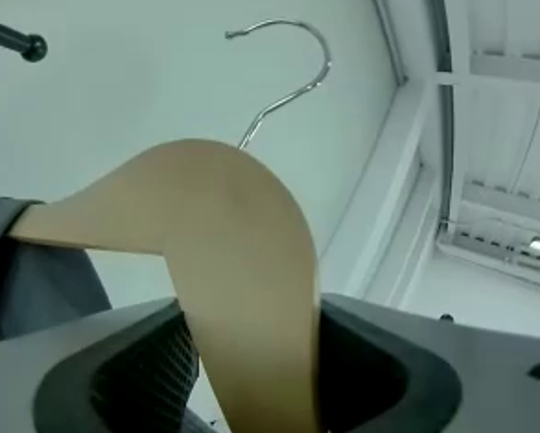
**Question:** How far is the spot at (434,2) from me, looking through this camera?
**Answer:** 1.12 m

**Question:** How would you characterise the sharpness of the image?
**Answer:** Somewhat soft and slightly blurry.

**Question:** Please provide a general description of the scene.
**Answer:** A wooden clothes hanger with a curved metal hook is held between the two dark-padded jaws of a gripper, and dark fabric hangs on its left side. Behind it is a pale wall, with a white ceiling and beams visible at the upper right.

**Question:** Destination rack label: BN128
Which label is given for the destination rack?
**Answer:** The destination rack label is BN128.

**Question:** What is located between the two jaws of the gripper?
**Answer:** A wooden hanger is between the two jaws of the gripper.

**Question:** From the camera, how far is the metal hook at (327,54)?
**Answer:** 0.82 m

